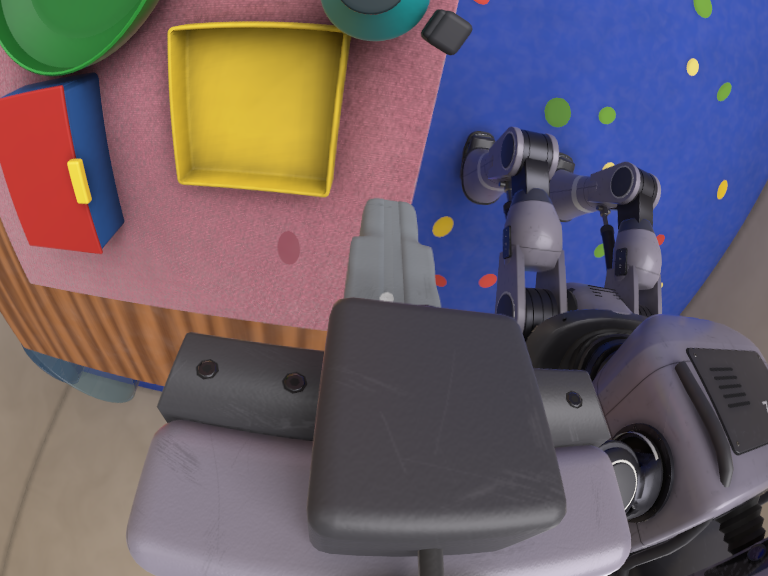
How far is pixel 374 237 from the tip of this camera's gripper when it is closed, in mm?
34

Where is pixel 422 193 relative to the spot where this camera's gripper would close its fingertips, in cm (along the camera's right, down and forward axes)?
(13.0, -29.6, 107.8)

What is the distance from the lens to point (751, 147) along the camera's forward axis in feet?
3.171

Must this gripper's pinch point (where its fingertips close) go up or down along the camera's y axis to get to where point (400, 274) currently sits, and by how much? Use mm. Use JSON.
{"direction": "down", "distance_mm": 21}

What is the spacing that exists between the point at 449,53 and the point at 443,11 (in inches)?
1.09

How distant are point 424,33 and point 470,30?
0.028 m

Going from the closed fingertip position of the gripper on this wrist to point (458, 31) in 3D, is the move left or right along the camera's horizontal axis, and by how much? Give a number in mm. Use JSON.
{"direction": "right", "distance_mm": 44}

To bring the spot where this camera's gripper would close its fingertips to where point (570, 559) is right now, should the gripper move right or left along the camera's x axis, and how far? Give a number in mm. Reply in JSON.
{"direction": "right", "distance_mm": 32}

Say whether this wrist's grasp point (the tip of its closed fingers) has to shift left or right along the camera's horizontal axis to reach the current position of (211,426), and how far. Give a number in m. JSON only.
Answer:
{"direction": "left", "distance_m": 0.032}

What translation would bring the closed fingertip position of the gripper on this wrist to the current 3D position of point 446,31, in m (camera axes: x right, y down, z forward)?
(0.037, -0.128, 0.029)

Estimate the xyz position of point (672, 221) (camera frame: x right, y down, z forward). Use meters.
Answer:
(1.250, -0.288, 1.260)

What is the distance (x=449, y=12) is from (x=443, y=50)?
1.00 inches

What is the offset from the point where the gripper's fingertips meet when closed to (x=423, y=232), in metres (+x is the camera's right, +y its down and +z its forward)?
(0.143, -0.177, 1.187)

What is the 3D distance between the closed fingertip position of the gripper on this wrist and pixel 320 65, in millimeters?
223

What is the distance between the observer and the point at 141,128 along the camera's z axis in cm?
31.4

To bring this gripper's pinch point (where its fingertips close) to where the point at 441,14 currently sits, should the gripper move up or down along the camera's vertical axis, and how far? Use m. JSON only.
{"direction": "up", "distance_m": 0.138}

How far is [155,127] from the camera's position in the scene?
0.315 metres

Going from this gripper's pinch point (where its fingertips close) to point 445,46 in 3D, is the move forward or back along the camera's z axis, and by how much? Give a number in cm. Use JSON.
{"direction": "forward", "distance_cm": 3.5}

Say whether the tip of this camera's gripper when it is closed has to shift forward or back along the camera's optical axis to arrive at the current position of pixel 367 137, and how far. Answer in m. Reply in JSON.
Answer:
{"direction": "forward", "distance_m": 0.180}

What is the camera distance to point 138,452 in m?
1.828
